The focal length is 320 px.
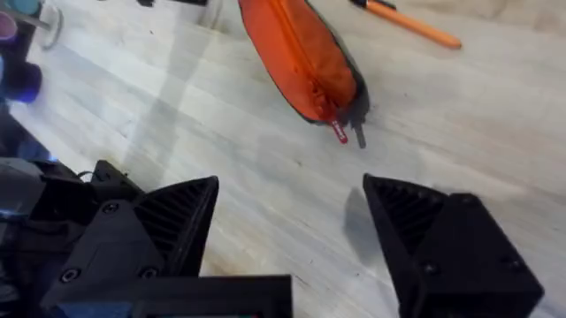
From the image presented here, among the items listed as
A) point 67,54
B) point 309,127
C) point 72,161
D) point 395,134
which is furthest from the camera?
point 67,54

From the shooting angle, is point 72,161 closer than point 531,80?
No

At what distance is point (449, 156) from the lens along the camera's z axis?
31.8cm

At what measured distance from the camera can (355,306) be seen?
350 mm

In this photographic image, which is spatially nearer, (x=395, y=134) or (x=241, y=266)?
(x=395, y=134)

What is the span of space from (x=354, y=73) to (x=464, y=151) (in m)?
0.15

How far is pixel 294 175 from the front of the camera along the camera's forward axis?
0.40m

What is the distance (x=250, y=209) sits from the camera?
0.43m

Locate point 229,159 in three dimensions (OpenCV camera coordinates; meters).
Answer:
(-0.081, 0.007, 0.457)

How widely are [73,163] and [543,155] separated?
760 mm

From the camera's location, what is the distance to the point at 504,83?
30.2 centimetres

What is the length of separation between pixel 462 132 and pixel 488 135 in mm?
22

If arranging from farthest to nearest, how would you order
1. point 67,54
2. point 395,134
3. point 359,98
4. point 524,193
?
1. point 67,54
2. point 359,98
3. point 395,134
4. point 524,193

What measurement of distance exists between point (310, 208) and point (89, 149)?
490mm

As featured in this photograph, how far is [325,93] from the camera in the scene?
0.31 metres

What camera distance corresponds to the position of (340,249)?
0.36 meters

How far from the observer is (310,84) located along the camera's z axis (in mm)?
305

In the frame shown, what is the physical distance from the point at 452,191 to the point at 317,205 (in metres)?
0.14

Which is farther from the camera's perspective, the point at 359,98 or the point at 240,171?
the point at 240,171

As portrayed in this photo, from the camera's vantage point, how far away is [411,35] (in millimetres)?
349

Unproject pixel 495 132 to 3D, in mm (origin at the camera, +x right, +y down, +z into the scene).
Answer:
(194, -20, 301)

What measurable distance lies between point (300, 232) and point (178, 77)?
0.32 metres

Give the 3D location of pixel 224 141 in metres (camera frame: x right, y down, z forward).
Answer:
(-0.090, -0.018, 0.465)
